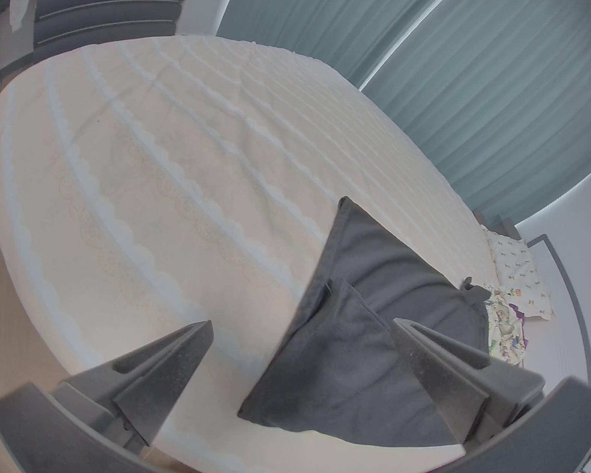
Between the spot at pixel (460,180) and the spot at pixel (399,180), the one that comes first in depth is the spot at pixel (399,180).
The distance from the camera to the spot at pixel (297,154) is 0.286 metres.
Comparing how far the spot at pixel (381,287) and the spot at pixel (210,184) are from the camera, the nearer is the spot at pixel (210,184).
The spot at pixel (202,392) appears at a camera distance of 0.106 metres.
From the viewpoint of this photo, the spot at pixel (158,292) is 0.123 metres away.
Taking depth into account, the spot at pixel (460,180) and the spot at pixel (210,184) are 1.835 metres apart.
The straight-line distance between the spot at pixel (399,180) and the spot at pixel (158,292) is 0.551 metres.
